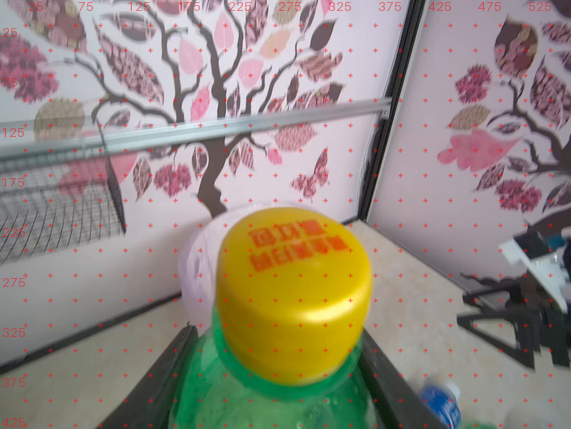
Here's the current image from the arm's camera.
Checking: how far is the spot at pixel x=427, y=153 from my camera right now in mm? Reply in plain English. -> Looking through the camera, the spot at pixel x=427, y=153 is about 796 millimetres away.
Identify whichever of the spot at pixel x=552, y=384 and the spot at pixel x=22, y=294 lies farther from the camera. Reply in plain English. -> Between the spot at pixel x=552, y=384 and the spot at pixel x=22, y=294, the greater distance from the camera belongs to the spot at pixel x=552, y=384.
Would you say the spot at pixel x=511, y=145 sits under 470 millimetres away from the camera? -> No
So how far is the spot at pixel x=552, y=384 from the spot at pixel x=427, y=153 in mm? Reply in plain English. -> The straight-line distance between the spot at pixel x=552, y=384 and the spot at pixel x=427, y=153 is 578 millimetres.
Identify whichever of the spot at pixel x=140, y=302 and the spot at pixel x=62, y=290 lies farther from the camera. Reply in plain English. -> Checking the spot at pixel x=140, y=302 against the spot at pixel x=62, y=290, the farther from the camera turns out to be the spot at pixel x=140, y=302.
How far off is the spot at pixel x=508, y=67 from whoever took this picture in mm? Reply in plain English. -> The scene depth at the spot at pixel x=508, y=67 is 603 millimetres.
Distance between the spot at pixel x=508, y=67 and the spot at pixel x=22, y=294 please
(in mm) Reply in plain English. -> The Euclidean distance from the spot at pixel x=508, y=67 to the spot at pixel x=22, y=294 measures 1177 millimetres.
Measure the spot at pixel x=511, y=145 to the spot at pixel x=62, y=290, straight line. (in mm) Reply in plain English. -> The spot at pixel x=511, y=145 and the spot at pixel x=62, y=290 are 1109 millimetres apart.
